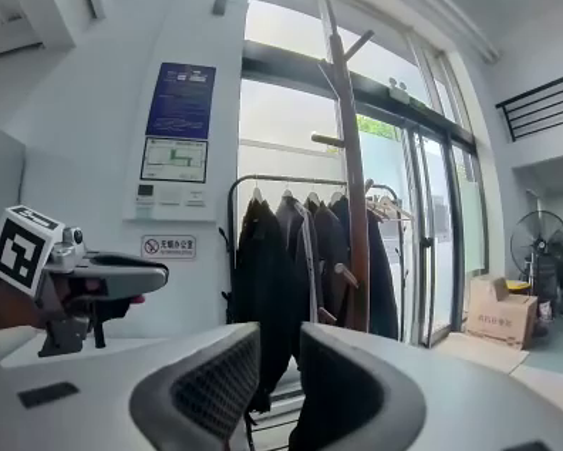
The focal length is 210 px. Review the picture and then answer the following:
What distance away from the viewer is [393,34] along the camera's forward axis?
243.7 centimetres

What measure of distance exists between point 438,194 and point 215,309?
8.167 ft

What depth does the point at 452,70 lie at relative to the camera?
2.686 m

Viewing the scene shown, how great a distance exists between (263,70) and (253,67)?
0.261 feet

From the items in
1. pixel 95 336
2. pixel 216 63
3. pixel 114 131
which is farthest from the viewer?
pixel 216 63

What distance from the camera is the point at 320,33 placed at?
179.9 cm

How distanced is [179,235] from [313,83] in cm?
155.7

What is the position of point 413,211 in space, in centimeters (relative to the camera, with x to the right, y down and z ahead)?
(126.9, -13.4, 187.9)

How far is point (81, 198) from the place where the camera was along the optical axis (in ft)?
2.511

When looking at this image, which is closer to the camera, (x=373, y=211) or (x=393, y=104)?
(x=373, y=211)

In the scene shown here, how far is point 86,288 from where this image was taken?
0.185 metres

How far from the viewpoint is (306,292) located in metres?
0.775

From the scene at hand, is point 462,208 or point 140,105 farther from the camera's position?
point 462,208

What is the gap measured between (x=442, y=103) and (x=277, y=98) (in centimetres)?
278.7

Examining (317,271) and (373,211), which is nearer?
(317,271)

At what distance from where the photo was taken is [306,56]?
150.8cm

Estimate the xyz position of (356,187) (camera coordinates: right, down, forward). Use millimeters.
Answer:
(143, -74, 395)

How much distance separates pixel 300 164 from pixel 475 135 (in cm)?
323.5

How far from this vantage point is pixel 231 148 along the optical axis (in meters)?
0.995

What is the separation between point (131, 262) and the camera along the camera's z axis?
0.768 ft

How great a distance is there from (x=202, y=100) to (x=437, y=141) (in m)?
2.680

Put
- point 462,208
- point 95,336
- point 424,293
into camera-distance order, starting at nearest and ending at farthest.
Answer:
point 95,336 → point 424,293 → point 462,208

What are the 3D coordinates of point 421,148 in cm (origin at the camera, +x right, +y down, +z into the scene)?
(150.1, -82.0, 198.5)
